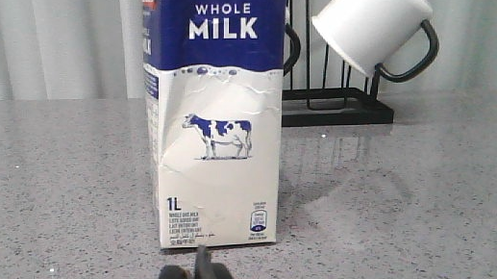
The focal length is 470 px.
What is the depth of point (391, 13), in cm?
46.1
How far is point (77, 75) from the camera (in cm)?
68.7
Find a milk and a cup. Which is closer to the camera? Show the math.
Milk: pixel (212, 32), depth ≈ 24.6 cm
Cup: pixel (375, 14), depth ≈ 46.5 cm
Depths: 24.6 < 46.5
Closer to the camera: milk
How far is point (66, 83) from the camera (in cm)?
69.1
